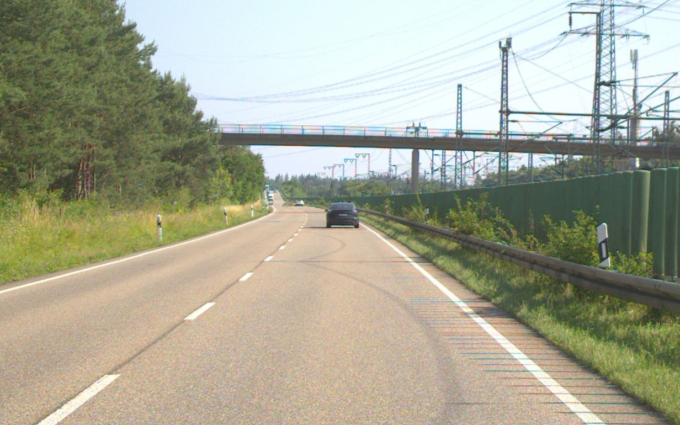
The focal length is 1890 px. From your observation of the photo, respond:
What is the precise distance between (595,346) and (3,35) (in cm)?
4343

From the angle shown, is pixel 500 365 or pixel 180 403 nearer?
pixel 180 403

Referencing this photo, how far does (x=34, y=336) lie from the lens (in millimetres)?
20919

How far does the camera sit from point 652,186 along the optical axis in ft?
74.7

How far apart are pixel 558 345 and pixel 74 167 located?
61185 millimetres

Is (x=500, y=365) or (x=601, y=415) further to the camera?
(x=500, y=365)

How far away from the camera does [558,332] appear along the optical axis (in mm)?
21131

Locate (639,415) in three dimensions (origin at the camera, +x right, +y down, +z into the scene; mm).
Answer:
(2155, 1457, 13587)

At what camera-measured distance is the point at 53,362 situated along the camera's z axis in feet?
58.1

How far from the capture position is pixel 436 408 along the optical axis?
13981 millimetres

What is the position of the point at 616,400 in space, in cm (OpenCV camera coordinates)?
(213, 144, 1452)

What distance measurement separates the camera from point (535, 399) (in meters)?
14.6

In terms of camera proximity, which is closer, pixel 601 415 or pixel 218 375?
pixel 601 415

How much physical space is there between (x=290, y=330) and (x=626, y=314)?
13.6ft

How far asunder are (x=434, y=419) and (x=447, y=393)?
1.72 m

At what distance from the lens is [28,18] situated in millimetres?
64098

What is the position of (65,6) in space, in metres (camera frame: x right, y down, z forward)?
(-9.18, -6.84, 63.48)

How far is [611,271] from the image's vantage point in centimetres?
2364

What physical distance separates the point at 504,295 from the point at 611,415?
16.0 metres

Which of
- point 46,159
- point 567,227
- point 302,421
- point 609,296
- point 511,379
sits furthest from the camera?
point 46,159

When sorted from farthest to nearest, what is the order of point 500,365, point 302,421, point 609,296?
point 609,296
point 500,365
point 302,421

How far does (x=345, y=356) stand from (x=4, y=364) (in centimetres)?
330

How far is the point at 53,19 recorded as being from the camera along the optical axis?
6376cm
